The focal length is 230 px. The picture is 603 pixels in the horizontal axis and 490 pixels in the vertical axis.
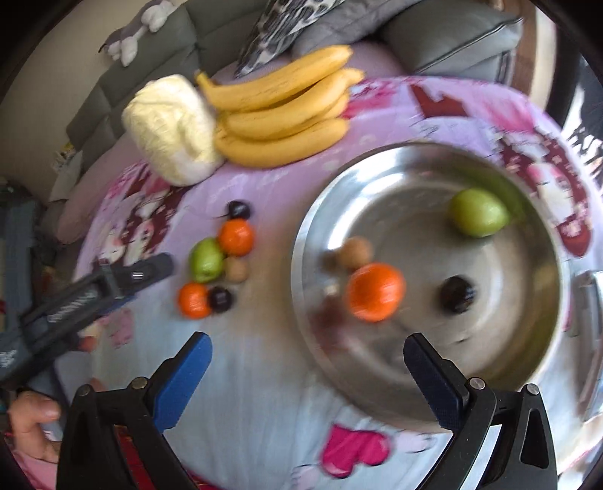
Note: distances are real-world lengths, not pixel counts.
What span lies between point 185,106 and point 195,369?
0.265 meters

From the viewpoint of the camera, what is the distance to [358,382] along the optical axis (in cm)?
14.1

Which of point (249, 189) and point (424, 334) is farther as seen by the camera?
point (249, 189)

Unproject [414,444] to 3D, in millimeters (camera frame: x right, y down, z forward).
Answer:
(80, 132, 118)

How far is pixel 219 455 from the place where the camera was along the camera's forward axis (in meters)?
0.155

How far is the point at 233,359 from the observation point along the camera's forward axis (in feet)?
0.626

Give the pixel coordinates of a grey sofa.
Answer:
(124,91)

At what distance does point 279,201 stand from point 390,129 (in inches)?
6.51

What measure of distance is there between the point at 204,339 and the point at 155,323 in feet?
0.657

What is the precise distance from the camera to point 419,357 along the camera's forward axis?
8.5cm

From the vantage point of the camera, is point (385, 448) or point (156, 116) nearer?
point (385, 448)

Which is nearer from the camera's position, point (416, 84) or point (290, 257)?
point (290, 257)

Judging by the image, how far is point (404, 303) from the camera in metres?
0.168

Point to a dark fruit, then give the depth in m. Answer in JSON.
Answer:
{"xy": [457, 294], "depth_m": 0.138}

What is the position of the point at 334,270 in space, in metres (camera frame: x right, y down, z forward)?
(0.024, 0.003, 0.191)

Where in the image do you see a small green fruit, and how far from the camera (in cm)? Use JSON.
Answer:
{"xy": [479, 213], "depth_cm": 13.9}

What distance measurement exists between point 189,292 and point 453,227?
0.828 ft

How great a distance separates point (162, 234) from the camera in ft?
0.960

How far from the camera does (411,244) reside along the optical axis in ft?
0.599

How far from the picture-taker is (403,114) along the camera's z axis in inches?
9.48
